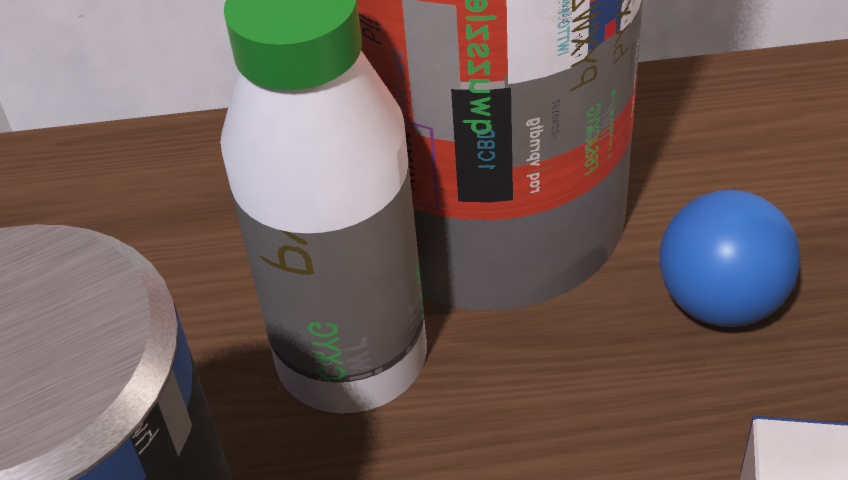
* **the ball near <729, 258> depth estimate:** 344 mm
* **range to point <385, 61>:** 321 mm
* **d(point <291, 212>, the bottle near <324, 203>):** 9 mm
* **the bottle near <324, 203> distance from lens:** 297 mm
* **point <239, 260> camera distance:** 403 mm
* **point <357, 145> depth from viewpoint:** 293 mm
